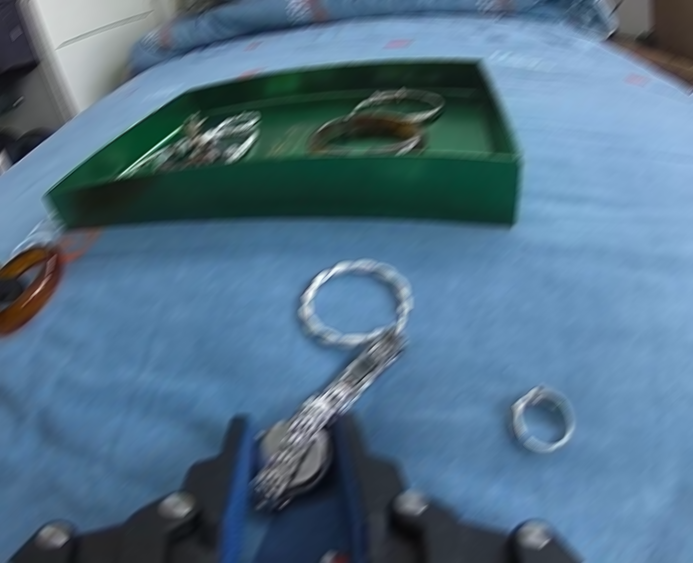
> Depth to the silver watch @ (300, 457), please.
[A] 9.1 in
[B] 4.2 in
[B] 4.2 in
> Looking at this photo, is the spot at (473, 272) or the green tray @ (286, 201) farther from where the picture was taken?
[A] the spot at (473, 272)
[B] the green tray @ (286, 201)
[B] the green tray @ (286, 201)
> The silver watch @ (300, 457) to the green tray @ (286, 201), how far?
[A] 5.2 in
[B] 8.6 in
[A] 5.2 in
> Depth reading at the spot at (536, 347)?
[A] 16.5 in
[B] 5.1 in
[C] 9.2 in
[B] 5.1 in
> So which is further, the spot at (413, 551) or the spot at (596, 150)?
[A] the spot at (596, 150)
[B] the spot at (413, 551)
[A] the spot at (596, 150)
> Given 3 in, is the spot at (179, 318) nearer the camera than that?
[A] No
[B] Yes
[A] No
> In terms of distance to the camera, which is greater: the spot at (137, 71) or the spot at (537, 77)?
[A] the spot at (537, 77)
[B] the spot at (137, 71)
[B] the spot at (137, 71)
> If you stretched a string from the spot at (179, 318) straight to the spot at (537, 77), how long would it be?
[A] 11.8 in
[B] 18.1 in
[B] 18.1 in
